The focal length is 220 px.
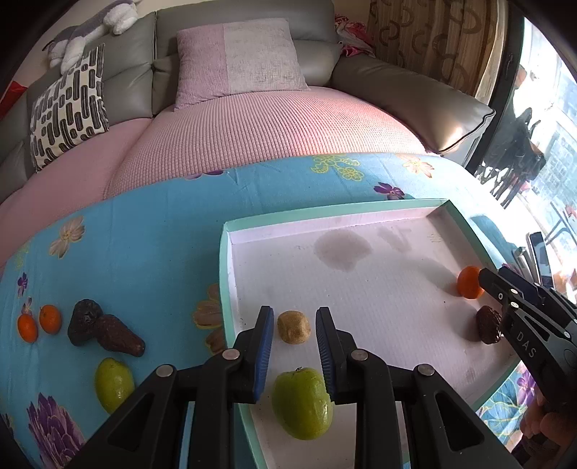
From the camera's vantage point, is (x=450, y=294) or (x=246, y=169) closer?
(x=450, y=294)

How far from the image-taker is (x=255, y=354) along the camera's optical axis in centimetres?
7.6

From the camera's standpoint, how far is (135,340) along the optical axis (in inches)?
5.51

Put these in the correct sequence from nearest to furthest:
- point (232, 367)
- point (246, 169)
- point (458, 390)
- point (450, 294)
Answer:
1. point (232, 367)
2. point (458, 390)
3. point (450, 294)
4. point (246, 169)

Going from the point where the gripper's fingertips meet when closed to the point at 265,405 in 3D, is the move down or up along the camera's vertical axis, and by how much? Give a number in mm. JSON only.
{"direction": "down", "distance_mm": 75}

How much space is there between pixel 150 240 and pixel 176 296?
0.082 meters

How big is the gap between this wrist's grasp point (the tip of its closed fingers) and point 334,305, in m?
0.064

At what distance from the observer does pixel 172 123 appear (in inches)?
15.83

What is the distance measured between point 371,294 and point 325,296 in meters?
0.044

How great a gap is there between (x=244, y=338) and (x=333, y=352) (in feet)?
0.124

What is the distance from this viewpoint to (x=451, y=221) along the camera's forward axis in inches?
9.59

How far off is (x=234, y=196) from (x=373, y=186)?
0.186 metres

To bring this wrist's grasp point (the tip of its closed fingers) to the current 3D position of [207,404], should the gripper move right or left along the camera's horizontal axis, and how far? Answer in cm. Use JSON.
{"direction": "left", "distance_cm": 2.5}

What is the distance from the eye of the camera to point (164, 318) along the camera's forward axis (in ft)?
0.548

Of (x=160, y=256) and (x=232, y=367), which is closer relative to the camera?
(x=232, y=367)

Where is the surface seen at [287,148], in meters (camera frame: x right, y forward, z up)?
(-0.009, 0.345, 0.181)

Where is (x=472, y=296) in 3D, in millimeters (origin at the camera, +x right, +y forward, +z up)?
(191, 174, -45)

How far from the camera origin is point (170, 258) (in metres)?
0.201

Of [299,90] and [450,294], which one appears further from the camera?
[299,90]

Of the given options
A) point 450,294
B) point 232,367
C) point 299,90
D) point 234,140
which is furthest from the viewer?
point 299,90

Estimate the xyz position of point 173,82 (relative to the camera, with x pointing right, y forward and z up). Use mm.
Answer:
(-418, 517, 606)

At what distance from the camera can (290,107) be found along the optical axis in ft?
1.377

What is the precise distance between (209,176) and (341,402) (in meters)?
0.297

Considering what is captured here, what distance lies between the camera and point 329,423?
0.106 meters

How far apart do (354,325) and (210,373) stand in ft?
0.448

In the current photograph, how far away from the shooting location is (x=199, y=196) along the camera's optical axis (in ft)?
0.824

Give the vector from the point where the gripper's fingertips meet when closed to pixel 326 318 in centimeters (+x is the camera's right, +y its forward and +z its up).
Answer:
(1.7, -2.7, 0.4)
